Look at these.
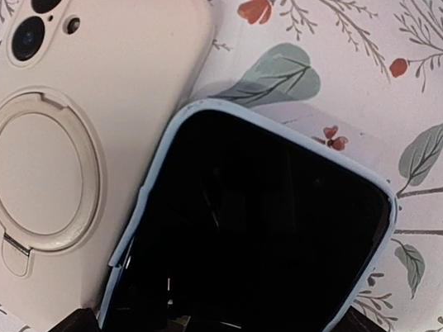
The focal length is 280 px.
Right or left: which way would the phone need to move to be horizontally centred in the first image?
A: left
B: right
B: right
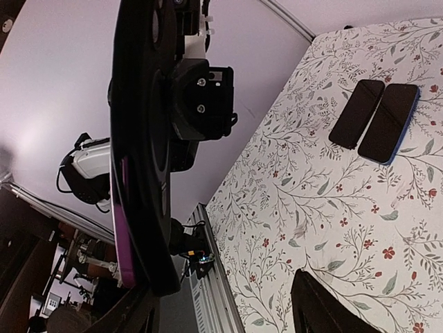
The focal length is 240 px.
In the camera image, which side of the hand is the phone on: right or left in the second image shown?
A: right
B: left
A: right
